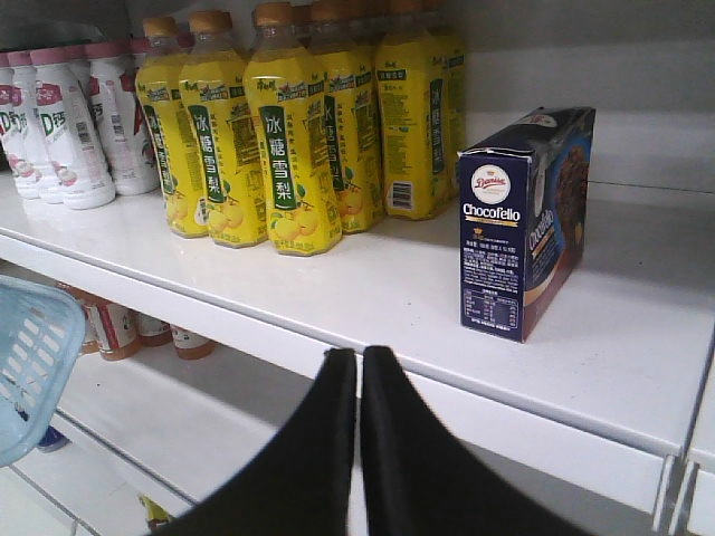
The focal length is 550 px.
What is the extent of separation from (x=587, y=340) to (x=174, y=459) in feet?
1.94

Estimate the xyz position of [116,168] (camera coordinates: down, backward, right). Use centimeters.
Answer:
(-11.1, -73.8, -32.2)

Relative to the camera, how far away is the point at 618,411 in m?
0.29

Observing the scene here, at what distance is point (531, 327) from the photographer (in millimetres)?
359

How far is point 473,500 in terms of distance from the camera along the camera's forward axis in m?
0.06

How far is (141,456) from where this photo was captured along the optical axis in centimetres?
75.5

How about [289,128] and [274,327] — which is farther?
[289,128]

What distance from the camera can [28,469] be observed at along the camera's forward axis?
3.709ft

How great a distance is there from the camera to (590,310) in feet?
1.25

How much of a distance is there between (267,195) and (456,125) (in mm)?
228

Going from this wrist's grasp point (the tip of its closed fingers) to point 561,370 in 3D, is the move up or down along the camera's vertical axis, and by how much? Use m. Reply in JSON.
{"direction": "down", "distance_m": 0.040}

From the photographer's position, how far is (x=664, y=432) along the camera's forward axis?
27.3cm

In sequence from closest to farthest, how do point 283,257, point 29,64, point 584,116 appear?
point 584,116
point 283,257
point 29,64

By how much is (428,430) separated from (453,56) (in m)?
0.53

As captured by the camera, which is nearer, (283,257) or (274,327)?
(274,327)

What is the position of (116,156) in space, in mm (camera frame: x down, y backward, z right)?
(-125, -732, -319)

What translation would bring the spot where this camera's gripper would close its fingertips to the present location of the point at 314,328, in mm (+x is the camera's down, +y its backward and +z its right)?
(26, -274, -31)

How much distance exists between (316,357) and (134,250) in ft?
0.92

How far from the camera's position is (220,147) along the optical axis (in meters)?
0.51

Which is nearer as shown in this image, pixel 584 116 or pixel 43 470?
pixel 584 116

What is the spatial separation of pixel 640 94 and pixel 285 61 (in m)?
0.33

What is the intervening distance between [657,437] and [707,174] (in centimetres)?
34.4

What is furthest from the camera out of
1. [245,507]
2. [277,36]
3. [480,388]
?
[277,36]

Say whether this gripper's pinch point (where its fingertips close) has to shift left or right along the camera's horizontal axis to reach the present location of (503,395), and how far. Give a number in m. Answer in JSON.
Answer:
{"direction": "right", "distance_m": 0.082}

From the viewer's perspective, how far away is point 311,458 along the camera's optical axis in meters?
0.07

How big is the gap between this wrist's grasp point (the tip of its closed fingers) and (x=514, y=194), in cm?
22.2

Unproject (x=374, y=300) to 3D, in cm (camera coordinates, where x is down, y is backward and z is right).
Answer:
(3.9, -42.4, 1.3)
